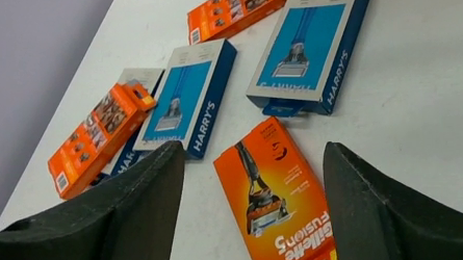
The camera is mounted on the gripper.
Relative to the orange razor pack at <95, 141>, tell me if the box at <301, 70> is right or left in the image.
right
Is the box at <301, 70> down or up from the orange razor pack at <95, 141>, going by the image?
up
